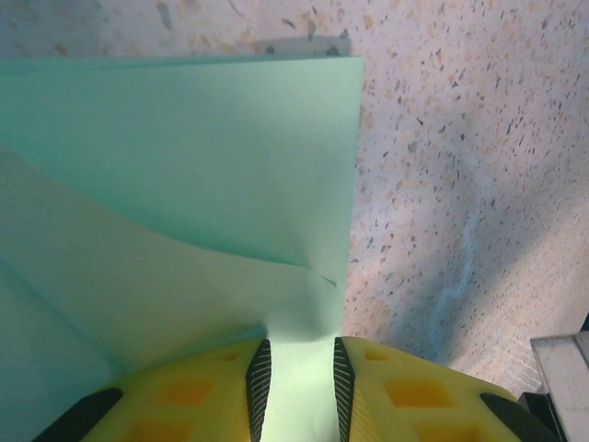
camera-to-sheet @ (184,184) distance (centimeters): 6.5
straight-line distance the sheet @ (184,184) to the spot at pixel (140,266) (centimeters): 1.7
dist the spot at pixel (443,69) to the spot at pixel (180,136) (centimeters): 7.7
